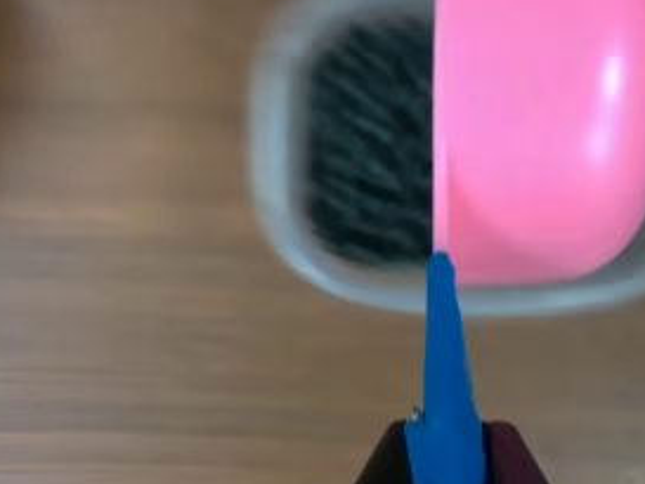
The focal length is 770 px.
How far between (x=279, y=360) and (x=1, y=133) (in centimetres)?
14.9

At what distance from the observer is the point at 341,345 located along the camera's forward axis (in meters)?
0.341

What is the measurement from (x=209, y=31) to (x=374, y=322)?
0.471 feet

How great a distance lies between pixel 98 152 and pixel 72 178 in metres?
0.015

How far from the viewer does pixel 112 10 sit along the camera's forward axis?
13.12 inches

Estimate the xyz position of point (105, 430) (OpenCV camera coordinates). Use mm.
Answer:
(-88, 78, 347)

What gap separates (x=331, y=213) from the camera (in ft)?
0.921

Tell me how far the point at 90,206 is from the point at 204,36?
0.085 metres

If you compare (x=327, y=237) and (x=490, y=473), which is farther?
(x=327, y=237)

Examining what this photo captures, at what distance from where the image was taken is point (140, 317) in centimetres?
34.3

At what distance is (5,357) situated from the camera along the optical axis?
0.346 metres

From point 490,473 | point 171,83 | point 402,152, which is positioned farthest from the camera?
point 171,83

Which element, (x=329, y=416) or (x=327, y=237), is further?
(x=329, y=416)

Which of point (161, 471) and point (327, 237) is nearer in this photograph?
point (327, 237)

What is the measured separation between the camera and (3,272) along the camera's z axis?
34.3 cm

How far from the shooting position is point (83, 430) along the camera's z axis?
347 mm

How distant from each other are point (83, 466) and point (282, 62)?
19.5cm

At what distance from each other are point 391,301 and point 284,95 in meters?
0.080

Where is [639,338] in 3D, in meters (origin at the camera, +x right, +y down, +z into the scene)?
(0.145, 0.045, 0.336)

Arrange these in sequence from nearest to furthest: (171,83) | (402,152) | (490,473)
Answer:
(490,473) → (402,152) → (171,83)

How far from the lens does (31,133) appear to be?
0.338 m

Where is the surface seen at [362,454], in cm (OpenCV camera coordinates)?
(1.9, 9.2, 34.5)

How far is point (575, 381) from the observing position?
33.9cm
